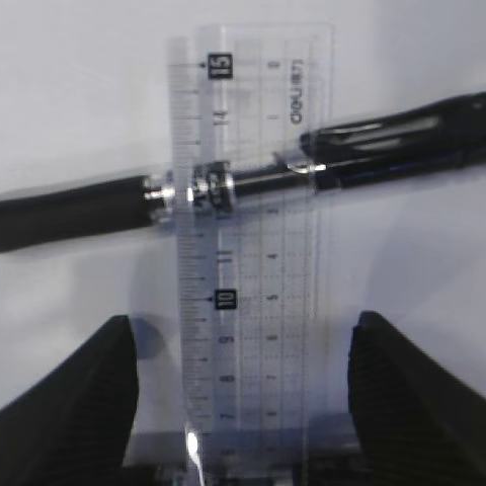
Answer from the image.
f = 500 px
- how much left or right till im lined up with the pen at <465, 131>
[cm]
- Right: 4.8 cm
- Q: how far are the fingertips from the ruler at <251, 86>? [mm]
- Roughly 57 mm
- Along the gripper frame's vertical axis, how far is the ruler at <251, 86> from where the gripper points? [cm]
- Up: 5.5 cm
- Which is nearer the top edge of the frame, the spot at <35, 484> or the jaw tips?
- The jaw tips
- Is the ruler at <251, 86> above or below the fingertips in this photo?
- Above
